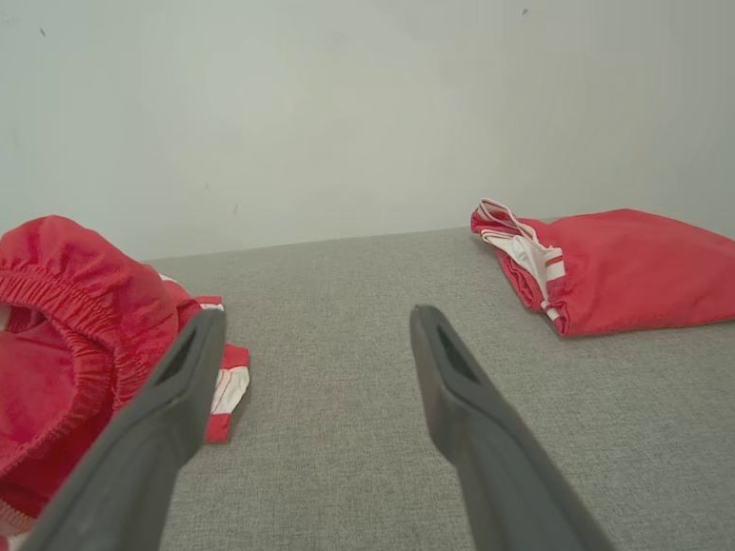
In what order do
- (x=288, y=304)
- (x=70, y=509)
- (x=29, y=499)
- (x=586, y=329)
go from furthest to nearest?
(x=288, y=304) → (x=586, y=329) → (x=29, y=499) → (x=70, y=509)

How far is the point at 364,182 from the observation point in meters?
0.665

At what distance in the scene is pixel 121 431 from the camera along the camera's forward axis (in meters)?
0.072

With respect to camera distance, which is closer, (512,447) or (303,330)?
(512,447)

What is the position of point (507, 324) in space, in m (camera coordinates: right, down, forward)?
(0.098, 0.034, 0.330)

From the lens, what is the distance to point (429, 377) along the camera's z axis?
0.093m

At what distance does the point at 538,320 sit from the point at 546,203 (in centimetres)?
41.1

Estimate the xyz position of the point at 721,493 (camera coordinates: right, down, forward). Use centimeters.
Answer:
(16.2, 10.0, 21.1)

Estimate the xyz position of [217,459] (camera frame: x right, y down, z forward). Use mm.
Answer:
(-78, 96, 233)

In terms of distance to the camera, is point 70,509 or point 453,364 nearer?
point 70,509

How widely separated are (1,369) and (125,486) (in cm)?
23.1

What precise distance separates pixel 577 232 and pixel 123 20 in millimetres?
572

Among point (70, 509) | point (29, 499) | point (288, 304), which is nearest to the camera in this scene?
point (70, 509)

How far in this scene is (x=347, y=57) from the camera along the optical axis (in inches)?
23.67

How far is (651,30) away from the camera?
61.4 centimetres

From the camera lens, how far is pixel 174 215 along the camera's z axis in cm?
66.4

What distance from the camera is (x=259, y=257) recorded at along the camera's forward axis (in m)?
0.469

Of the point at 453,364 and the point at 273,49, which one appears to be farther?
the point at 273,49

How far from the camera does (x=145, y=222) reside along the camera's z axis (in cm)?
66.5

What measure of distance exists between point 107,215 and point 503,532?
72.3 centimetres

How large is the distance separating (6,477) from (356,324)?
22.0 centimetres

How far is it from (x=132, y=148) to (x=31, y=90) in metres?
0.142

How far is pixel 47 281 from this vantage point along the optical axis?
8.46 inches
